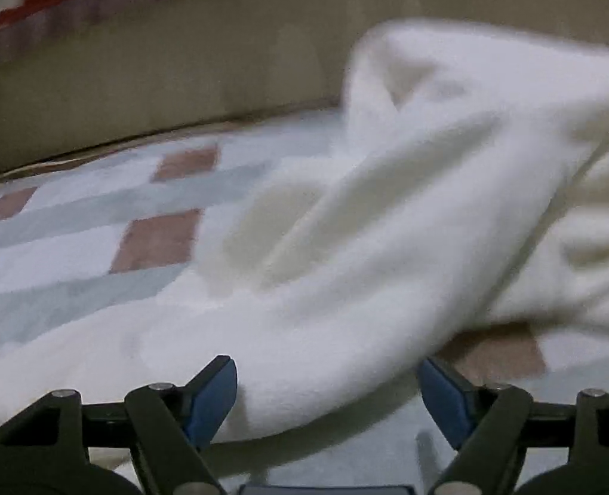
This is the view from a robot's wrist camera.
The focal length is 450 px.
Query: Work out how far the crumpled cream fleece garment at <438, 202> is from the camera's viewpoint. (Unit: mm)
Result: 196 millimetres.
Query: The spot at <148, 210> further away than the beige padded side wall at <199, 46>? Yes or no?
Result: No.
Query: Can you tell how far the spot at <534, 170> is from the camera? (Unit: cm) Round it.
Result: 19 centimetres.
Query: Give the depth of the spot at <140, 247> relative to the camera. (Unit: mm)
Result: 333 millimetres.
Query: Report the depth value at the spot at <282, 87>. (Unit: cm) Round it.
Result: 51 centimetres.
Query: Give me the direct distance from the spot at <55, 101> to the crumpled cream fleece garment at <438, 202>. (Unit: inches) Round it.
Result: 21 inches.
